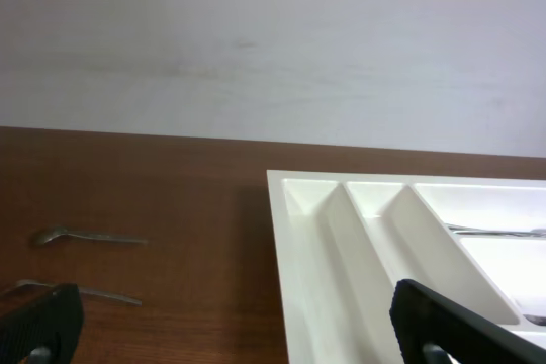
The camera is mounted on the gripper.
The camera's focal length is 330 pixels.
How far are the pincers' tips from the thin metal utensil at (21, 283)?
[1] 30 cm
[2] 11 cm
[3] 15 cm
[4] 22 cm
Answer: [1] 30 cm
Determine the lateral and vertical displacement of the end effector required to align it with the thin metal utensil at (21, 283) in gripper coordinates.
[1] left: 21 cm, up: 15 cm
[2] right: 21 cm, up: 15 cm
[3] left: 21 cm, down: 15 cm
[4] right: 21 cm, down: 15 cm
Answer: [3] left: 21 cm, down: 15 cm
